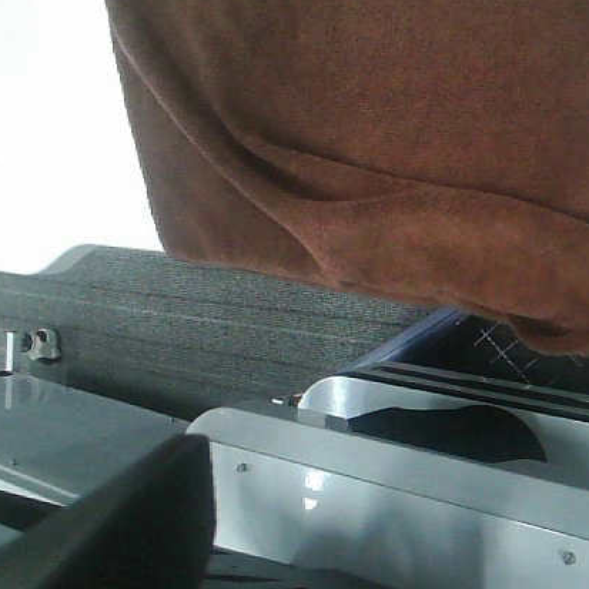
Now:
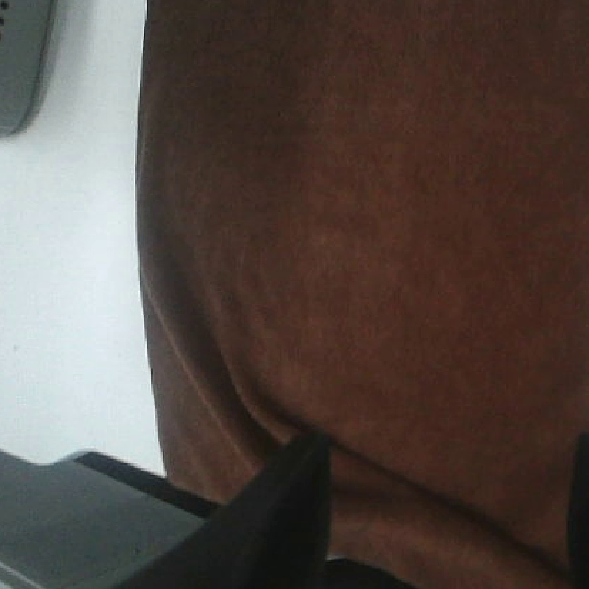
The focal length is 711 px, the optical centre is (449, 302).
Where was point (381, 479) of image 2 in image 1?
[397, 189]
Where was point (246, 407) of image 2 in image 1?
[240, 147]
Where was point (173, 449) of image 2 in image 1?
[167, 217]
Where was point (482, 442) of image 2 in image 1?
[507, 116]
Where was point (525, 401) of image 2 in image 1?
[551, 53]
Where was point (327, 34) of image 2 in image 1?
out of view
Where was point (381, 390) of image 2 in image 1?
[387, 89]
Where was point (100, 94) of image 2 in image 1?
out of view
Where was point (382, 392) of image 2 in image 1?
[389, 92]
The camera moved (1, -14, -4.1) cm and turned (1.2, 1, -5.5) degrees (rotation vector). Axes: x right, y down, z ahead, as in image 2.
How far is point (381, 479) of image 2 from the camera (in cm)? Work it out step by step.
Match in image 1: (397, 189)
Lens distortion: small
Corrected for the turn = (397, 189) rotated by (-1.2, -1, 5.5) degrees = (395, 199)
Parallax in y = 199 - 479 = -280 px
Pixels from centre = 199 - 302 = -103 px
Depth = (focal length × move down - pixels from centre × move ahead) / parallax = (711 × (-14) - (-103) × (-4.1)) / (-280) = (-9954 - 422.3) / (-280) = -10376.3 / (-280) = 37.1 cm
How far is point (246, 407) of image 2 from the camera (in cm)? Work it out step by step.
Match in image 1: (240, 147)
Lens distortion: small
Corrected for the turn = (240, 147) rotated by (-1.2, -1, 5.5) degrees = (243, 142)
Parallax in y = 142 - 407 = -265 px
Pixels from centre = 142 - 302 = -160 px
Depth = (focal length × move down - pixels from centre × move ahead) / parallax = (711 × (-14) - (-160) × (-4.1)) / (-265) = (-9954 - 656) / (-265) = -10610 / (-265) = 40.0 cm
